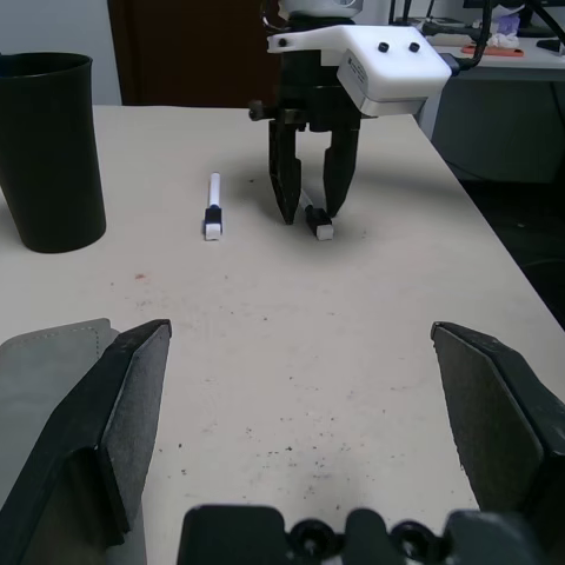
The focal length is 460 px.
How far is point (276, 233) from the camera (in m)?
0.338
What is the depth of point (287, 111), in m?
0.296
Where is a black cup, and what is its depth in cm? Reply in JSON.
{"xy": [30, 112], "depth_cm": 25.3}
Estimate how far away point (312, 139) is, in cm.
51.3
